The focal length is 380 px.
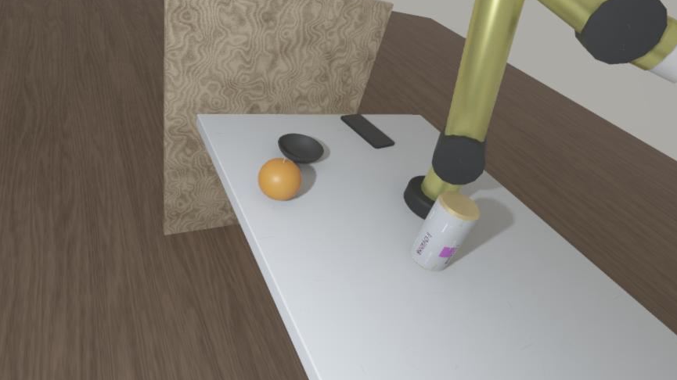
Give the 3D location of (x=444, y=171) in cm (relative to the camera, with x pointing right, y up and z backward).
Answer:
(18.6, 3.2, -66.5)

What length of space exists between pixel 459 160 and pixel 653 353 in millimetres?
437

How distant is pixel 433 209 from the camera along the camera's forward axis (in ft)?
1.905

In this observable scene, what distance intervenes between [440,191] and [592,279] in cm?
33.7

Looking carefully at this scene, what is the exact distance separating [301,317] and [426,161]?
0.546m

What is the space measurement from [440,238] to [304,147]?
0.352 meters

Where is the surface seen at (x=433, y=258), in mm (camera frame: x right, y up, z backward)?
(149, -107, -596)

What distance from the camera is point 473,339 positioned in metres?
0.533

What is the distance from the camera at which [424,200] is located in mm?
709

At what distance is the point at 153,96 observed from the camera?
2050 mm

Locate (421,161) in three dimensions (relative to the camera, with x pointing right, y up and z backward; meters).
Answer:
(0.197, 0.068, -0.901)

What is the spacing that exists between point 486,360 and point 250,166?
0.490 metres

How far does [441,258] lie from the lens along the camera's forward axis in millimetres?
595

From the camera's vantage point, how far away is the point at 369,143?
89.5 centimetres

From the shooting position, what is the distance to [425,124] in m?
1.079

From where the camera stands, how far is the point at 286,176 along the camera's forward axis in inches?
23.91

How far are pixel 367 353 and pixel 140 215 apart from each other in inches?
47.30

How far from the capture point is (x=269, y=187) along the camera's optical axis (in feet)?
1.994
